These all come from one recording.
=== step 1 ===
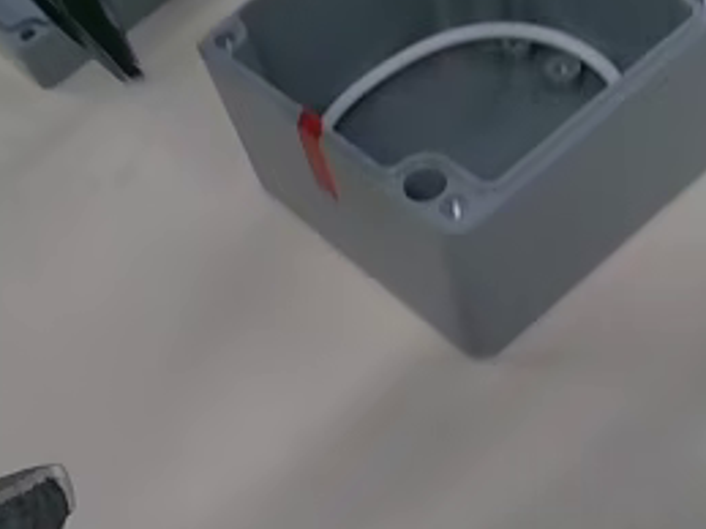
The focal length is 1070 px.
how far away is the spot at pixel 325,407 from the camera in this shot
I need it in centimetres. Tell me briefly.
20.8 centimetres or so.
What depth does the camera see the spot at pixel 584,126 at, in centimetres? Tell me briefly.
18.4 centimetres or so.
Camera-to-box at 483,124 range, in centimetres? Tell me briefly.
About 23.8 centimetres from the camera.
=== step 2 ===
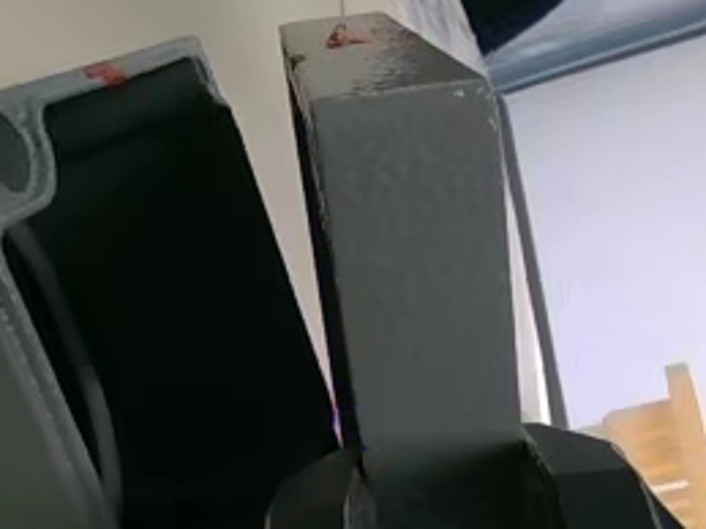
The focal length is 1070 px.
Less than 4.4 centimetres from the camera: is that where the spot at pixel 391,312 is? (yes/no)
no
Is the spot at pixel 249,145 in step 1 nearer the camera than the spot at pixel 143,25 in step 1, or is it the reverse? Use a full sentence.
The closer one is the spot at pixel 249,145 in step 1.
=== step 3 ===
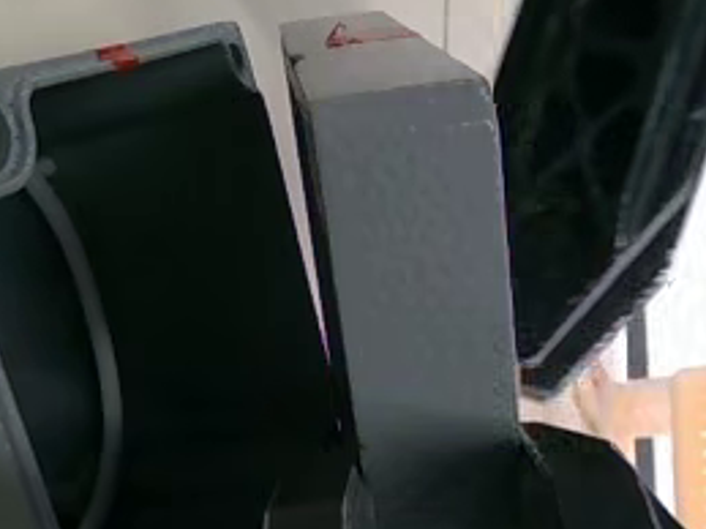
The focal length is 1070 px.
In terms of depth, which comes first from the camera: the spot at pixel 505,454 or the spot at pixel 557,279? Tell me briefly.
The spot at pixel 505,454 is closest.
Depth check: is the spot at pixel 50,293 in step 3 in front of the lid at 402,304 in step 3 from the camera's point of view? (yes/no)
no
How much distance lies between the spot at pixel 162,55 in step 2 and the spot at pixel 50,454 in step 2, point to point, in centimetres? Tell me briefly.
approx 5.1 centimetres
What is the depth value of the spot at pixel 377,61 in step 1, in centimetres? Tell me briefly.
Approximately 24.7 centimetres.
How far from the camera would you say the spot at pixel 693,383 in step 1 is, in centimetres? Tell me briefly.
About 20.2 centimetres.
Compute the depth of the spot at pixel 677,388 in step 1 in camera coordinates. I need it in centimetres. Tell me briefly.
It's roughly 20.1 centimetres from the lens.
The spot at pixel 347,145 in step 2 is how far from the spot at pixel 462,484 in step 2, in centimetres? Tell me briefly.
That's roughly 3.1 centimetres.
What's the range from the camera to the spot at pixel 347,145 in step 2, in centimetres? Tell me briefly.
Approximately 8.7 centimetres.
